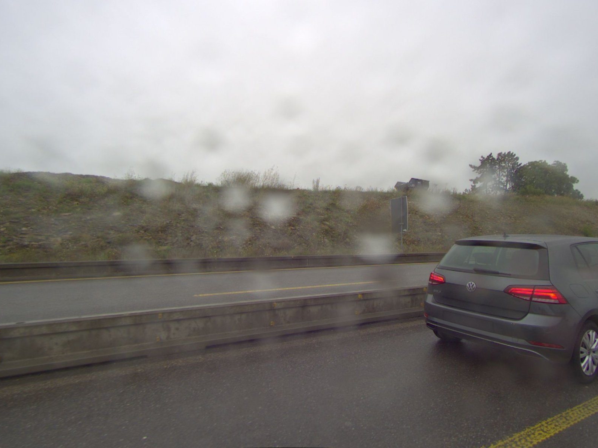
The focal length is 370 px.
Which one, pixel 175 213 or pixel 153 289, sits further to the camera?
pixel 175 213

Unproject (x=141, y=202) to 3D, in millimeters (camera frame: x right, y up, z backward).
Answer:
(-8951, 1201, -20731)

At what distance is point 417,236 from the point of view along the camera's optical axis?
27.9 m

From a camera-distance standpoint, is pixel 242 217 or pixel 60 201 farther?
pixel 242 217

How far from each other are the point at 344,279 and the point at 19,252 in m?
12.2

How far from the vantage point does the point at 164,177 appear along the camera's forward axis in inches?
942

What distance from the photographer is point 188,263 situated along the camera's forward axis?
39.3ft

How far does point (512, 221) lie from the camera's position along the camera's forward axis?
124 feet

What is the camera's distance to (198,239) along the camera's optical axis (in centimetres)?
1896

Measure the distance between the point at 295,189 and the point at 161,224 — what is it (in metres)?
12.3

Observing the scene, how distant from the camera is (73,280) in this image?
983cm

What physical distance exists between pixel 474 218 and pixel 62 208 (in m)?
33.2

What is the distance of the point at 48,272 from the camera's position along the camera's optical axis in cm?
992

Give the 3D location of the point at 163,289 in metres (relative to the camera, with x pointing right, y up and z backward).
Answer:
(-3.05, -1.41, -8.23)

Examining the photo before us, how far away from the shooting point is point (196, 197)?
2306cm

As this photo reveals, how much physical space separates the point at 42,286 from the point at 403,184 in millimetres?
35876

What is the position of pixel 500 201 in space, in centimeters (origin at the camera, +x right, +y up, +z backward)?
(2355, 252, -4359)

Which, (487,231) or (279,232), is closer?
(279,232)

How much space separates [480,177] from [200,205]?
6665 cm

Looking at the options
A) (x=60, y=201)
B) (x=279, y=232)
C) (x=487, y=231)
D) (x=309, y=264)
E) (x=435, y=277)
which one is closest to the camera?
(x=435, y=277)

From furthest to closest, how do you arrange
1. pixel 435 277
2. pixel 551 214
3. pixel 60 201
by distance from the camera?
pixel 551 214 > pixel 60 201 > pixel 435 277

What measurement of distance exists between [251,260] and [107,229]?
878cm

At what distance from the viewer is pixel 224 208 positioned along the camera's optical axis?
22.7m
